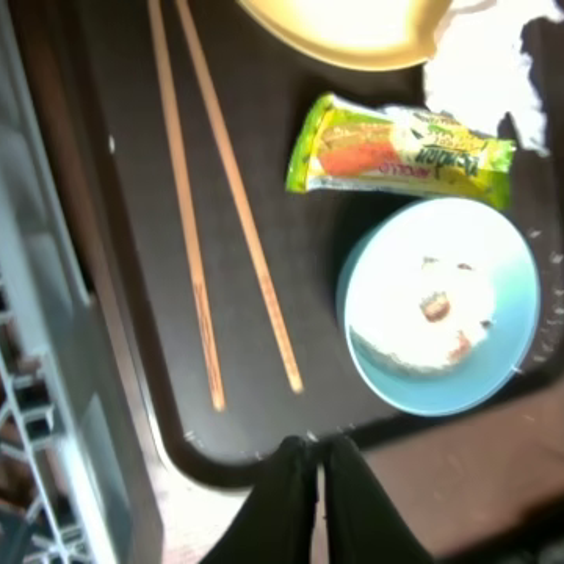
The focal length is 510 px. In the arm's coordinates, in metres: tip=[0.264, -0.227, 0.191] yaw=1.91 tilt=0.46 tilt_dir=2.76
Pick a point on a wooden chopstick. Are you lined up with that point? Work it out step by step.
Wooden chopstick: pixel (216, 118)
Spot straight below the gripper: (198, 304)
Error right in the image ≈ 0.010 m
Error up in the image ≈ 0.099 m
Image right, in the arm's axes = (cos(yaw), sin(yaw)) = (cos(1.91), sin(1.91)) = (-0.333, 0.943)
Image up, in the arm's axes = (-sin(yaw), cos(yaw)) = (-0.943, -0.333)
Move = error right × image right + error up × image up = 0.010 × (-0.333, 0.943) + 0.099 × (-0.943, -0.333) = (-0.097, -0.024) m
Target = tip + move = (0.264, -0.227) + (-0.097, -0.024) = (0.167, -0.251) m
Length of the move = √((-0.097)² + (-0.024)²) = 0.100 m
Lined up (within 0.02 m)? 0.100 ≥ 0.02, so no
